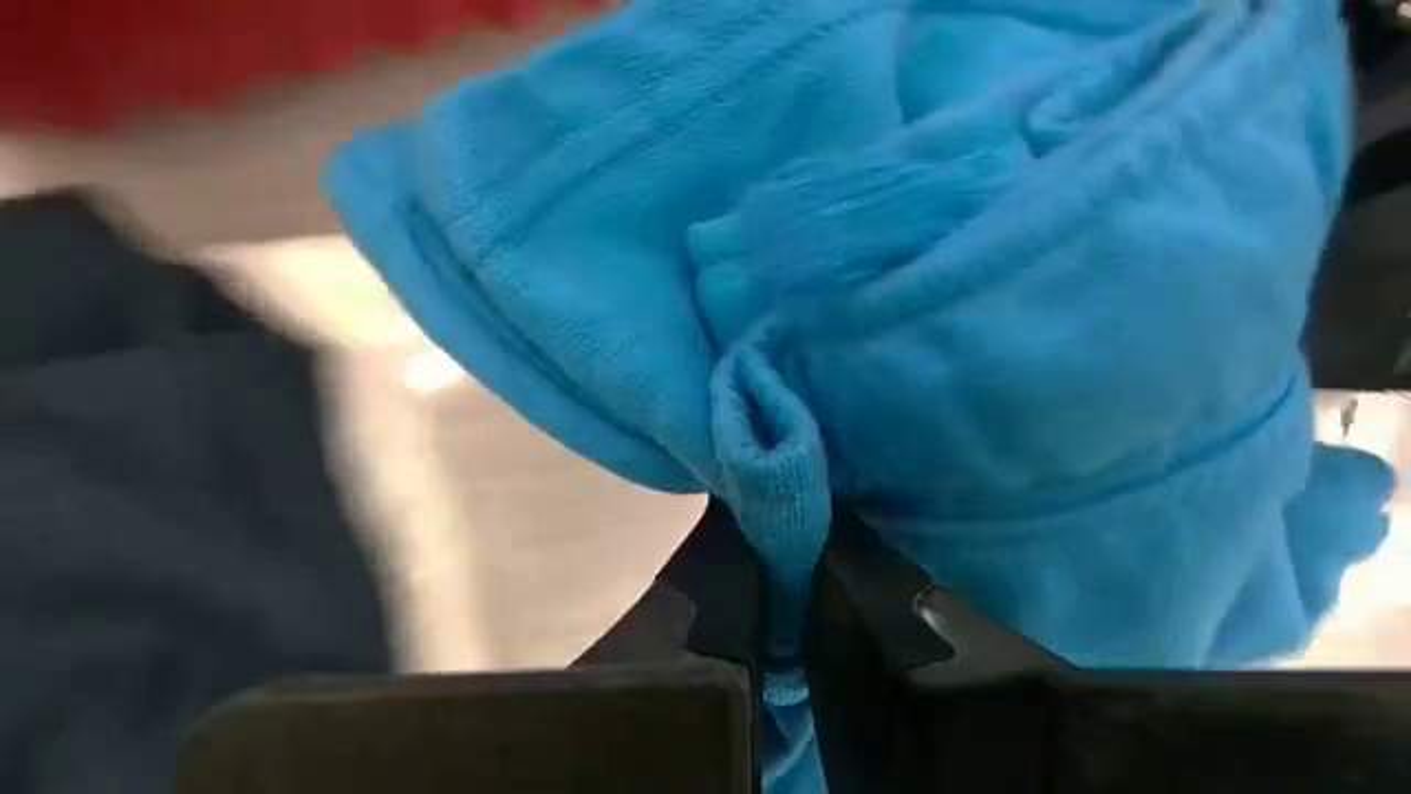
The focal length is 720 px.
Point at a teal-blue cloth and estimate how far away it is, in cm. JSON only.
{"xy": [869, 252], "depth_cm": 9.1}
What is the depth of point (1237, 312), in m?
0.094
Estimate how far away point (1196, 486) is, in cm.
9.9
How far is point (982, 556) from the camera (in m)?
0.097
